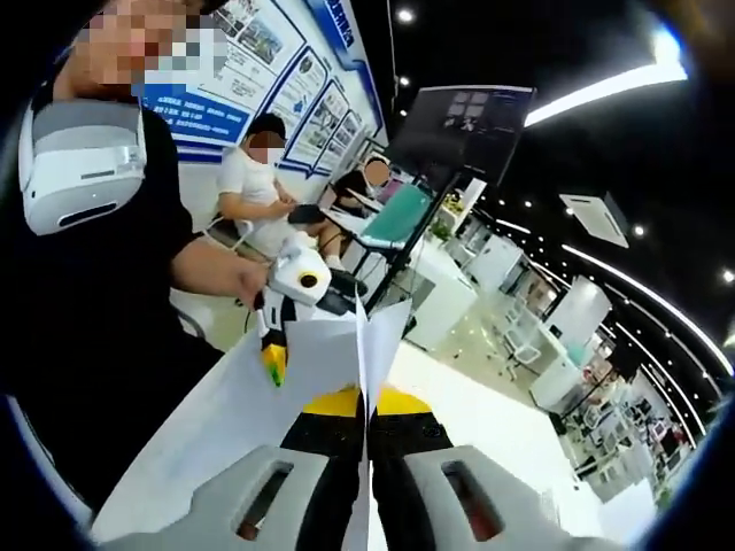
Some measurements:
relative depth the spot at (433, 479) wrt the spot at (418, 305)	-2.1 m
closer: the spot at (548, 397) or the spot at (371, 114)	The spot at (548, 397)
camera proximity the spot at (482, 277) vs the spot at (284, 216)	The spot at (284, 216)
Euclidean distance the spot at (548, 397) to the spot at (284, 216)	3.9 m
